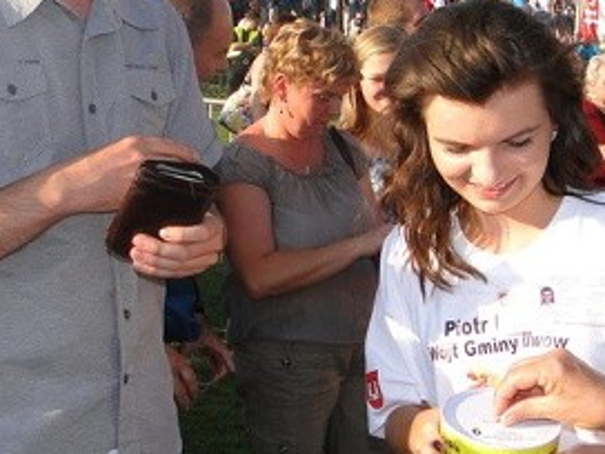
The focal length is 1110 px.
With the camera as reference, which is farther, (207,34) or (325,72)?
(207,34)

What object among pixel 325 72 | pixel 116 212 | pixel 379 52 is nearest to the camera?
pixel 116 212

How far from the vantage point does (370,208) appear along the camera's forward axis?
12.6ft

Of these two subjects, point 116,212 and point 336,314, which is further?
point 336,314

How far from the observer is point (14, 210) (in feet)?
6.33

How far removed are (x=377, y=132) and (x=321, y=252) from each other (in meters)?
0.87

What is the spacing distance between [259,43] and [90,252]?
58.2 feet

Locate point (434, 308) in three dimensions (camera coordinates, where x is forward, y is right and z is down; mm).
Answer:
(2212, 260, 160)

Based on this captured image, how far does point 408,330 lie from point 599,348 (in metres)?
0.38

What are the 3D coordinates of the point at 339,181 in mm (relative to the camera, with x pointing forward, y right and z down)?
(3828, 125, -156)

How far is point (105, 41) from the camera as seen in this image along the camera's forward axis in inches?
89.4

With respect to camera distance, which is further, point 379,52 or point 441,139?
point 379,52

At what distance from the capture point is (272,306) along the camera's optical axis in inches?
147

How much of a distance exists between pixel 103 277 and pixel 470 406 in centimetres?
77

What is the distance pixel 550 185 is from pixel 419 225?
0.27m

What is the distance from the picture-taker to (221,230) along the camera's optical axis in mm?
2159

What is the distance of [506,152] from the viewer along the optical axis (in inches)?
82.4

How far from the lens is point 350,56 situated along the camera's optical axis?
370 centimetres

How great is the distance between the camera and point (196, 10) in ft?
14.5

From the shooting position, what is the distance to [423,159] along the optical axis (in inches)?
91.2

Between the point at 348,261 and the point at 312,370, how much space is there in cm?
41

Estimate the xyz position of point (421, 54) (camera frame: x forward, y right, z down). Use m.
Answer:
(2.19, 0.23, -0.34)

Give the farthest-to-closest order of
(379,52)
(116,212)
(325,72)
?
(379,52)
(325,72)
(116,212)
